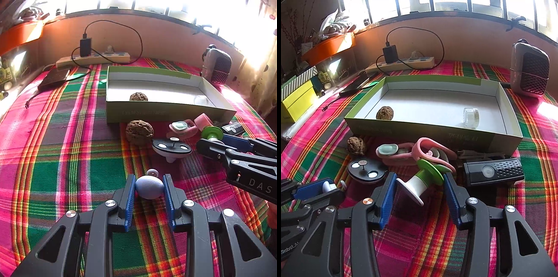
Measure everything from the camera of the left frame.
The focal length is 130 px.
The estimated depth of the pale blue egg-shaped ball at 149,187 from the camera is 0.104 m.
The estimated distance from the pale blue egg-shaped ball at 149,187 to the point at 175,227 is 0.046 m.
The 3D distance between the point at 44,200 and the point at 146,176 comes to 0.108 m.
